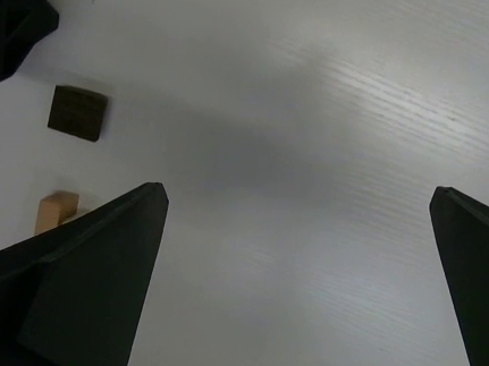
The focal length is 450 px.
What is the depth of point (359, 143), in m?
0.31
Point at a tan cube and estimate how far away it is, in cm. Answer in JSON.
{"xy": [58, 210], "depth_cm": 29.0}
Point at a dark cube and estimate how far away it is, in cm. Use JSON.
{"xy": [77, 111], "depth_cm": 29.0}
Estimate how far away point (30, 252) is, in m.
0.09
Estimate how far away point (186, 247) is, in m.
0.32
